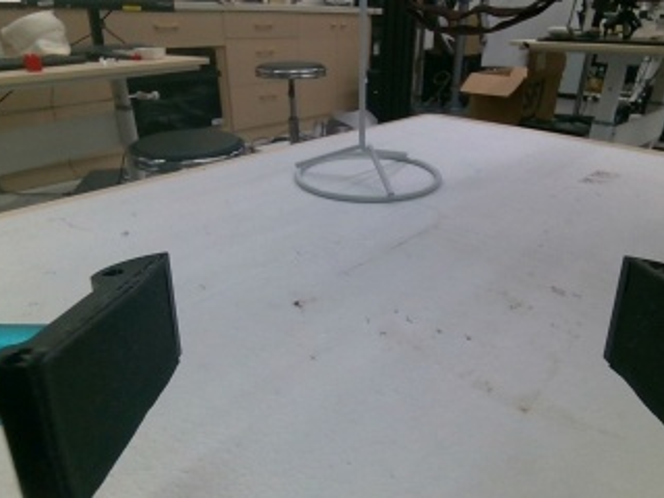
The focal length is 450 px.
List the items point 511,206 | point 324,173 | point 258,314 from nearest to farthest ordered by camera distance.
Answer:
point 258,314 < point 511,206 < point 324,173

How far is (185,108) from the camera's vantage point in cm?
270.3

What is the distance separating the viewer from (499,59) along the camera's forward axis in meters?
3.312

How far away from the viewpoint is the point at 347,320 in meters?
0.229

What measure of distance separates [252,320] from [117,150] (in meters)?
2.404

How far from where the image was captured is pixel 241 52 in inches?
106.51

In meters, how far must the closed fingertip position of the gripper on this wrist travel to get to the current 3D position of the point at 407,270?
0.164

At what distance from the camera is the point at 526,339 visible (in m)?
0.214

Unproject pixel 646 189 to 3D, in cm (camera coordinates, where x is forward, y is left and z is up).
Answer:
(40.0, -28.8, 5.4)

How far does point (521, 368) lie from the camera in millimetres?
196

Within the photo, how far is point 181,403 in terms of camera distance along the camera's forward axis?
181 mm

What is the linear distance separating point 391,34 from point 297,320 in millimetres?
2738

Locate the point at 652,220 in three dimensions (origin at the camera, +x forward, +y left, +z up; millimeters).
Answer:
(340, -250, 22)

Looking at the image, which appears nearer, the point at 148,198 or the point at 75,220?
the point at 75,220

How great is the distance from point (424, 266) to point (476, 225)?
81 mm

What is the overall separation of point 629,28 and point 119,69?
1.876m

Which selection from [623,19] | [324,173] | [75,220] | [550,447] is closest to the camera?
[550,447]

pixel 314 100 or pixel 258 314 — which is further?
pixel 314 100

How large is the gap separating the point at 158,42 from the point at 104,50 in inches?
35.92

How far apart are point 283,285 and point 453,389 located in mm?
114

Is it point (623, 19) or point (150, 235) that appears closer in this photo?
point (150, 235)

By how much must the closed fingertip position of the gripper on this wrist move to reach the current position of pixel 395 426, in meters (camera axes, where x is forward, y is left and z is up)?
(0.056, -0.011, -0.060)

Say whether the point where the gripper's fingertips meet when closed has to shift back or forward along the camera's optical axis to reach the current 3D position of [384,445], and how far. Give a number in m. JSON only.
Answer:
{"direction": "forward", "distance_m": 0.049}

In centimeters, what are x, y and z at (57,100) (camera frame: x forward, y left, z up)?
(204.8, 123.1, 66.6)

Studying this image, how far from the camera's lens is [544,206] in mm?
366

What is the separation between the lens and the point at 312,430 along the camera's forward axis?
16.8 cm

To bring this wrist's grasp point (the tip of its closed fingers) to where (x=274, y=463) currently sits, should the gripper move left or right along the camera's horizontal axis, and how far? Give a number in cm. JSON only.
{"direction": "left", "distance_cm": 3.3}
